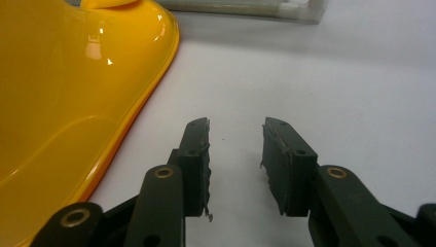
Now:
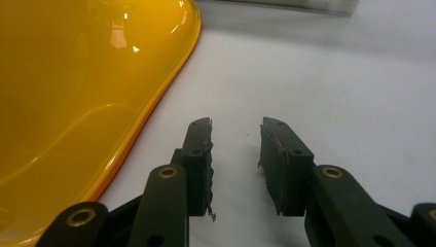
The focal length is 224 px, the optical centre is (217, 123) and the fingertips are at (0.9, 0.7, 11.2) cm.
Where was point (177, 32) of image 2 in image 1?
[156, 44]
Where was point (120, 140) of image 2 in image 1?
[103, 150]
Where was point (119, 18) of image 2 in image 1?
[95, 32]
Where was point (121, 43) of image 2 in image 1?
[97, 56]
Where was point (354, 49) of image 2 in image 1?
[321, 55]
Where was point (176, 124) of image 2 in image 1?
[158, 132]
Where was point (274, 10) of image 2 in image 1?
[248, 20]
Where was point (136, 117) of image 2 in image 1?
[117, 128]
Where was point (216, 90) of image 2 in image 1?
[195, 97]
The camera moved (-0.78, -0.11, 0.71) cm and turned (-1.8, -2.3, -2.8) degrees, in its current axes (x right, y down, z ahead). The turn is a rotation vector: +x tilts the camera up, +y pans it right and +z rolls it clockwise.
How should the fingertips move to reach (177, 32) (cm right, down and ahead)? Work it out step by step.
In image 1: (156, 44)
Lens distortion: small
Corrected for the turn = (156, 44) rotated by (1.8, 2.3, 2.8) degrees = (169, 34)
Disparity in x = 169 - 177 = -8 px, too small to triangulate
Estimated depth ≈ 18.6 cm
Right of the camera = (x - centre x) * depth / focal length = (177 - 217) * 18.6 / 224 = -3.3 cm
Down from the camera = (y - centre y) * depth / focal length = (32 - 123) * 18.6 / 224 = -7.6 cm
From the fingertips = (right, down, depth) - fingertips = (-3.3, -7.6, 18.6) - (0.9, 0.7, 11.2) = (-4.2, -8.3, 7.4) cm
If I closed now, would that point be between the fingertips? no
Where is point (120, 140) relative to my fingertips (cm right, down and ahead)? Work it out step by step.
In image 1: (103, 150)
Lens distortion: small
Corrected for the turn = (103, 150) rotated by (1.8, 2.3, 2.8) degrees = (113, 137)
Disparity in x = 113 - 120 = -7 px, too small to triangulate
Estimated depth ≈ 13.6 cm
Right of the camera = (x - centre x) * depth / focal length = (120 - 217) * 13.6 / 224 = -5.9 cm
Down from the camera = (y - centre y) * depth / focal length = (140 - 123) * 13.6 / 224 = 1.0 cm
From the fingertips = (right, down, depth) - fingertips = (-5.9, 1.0, 13.6) - (0.9, 0.7, 11.2) = (-6.8, 0.3, 2.4) cm
If I closed now, would that point be between the fingertips? no
